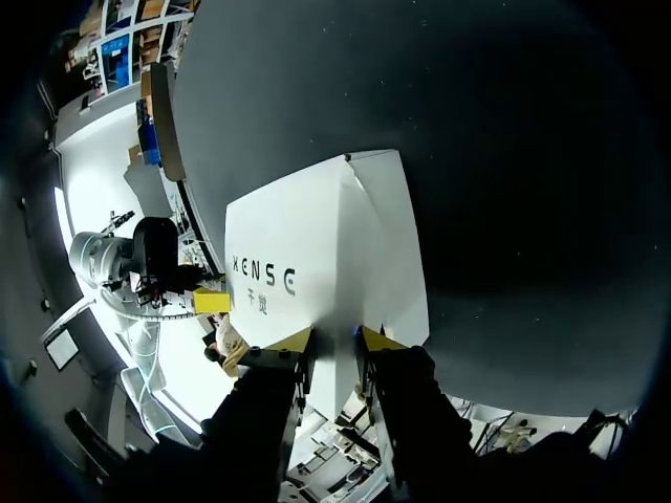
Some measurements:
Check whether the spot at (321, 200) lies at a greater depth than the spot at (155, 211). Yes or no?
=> no
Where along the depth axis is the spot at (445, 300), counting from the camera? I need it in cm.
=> 13.1 cm
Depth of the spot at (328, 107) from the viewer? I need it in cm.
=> 12.6 cm
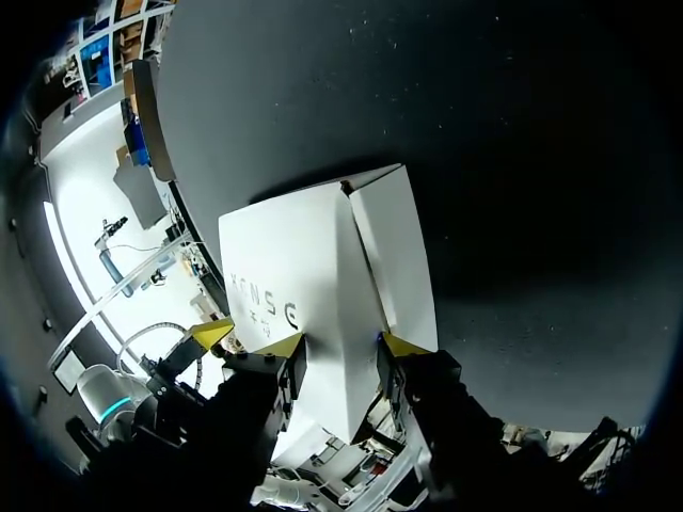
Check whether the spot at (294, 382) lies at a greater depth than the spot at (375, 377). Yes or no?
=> no
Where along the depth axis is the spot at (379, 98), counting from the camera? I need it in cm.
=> 8.4 cm
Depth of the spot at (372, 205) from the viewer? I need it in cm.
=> 8.7 cm
